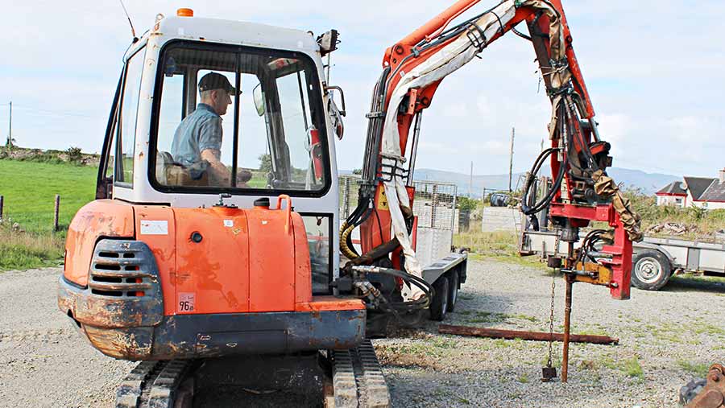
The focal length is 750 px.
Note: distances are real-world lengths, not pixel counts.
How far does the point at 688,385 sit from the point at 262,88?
166 inches

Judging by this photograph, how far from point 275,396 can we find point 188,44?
10.1 ft

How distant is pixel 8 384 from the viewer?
265 inches

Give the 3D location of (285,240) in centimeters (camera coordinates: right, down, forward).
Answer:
(-50, 23, 486)

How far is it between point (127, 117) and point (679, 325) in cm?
892

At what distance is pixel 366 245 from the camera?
6551 mm

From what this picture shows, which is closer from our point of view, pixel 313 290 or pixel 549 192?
pixel 313 290

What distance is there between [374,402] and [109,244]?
1963 mm

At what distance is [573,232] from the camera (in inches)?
288

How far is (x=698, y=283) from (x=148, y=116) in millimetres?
14660

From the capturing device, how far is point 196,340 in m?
4.66

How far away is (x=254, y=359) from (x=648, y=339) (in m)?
6.37

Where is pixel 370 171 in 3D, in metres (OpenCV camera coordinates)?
(0.07, -0.28, 6.46)

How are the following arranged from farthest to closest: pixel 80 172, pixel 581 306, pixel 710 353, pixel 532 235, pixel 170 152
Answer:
pixel 80 172
pixel 532 235
pixel 581 306
pixel 710 353
pixel 170 152

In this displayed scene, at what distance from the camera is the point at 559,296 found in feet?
44.8

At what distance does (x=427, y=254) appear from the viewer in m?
12.6

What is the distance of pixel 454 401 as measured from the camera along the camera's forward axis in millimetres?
6562

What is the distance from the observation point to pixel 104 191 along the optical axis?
22.6 feet

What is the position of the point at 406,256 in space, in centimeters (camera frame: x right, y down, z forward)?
(37, 44, 636)

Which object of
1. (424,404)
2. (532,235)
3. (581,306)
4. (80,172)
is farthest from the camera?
(80,172)

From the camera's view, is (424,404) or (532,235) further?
(532,235)

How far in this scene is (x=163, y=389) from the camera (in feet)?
16.1

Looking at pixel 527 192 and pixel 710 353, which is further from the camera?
pixel 710 353
